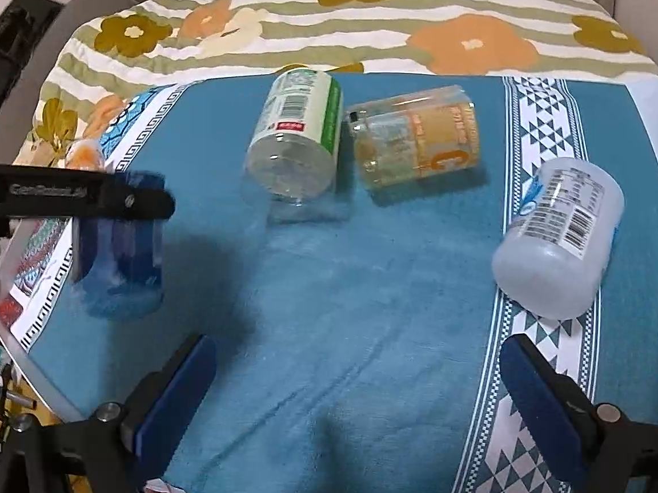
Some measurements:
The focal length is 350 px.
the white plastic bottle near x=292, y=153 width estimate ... 56 mm
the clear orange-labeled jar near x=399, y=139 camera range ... 206 mm
